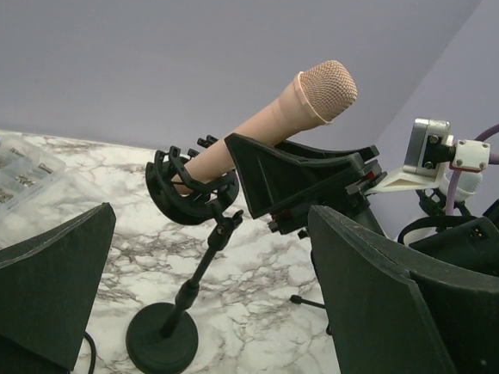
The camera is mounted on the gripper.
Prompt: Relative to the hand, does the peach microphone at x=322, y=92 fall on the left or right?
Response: Right for the peach microphone at x=322, y=92.

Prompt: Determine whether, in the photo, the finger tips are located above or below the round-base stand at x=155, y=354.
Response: The finger tips appear above the round-base stand at x=155, y=354 in the photo.

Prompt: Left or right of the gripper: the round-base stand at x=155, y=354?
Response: That's left.

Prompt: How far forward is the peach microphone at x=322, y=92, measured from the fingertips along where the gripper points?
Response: Still 13.1 cm.

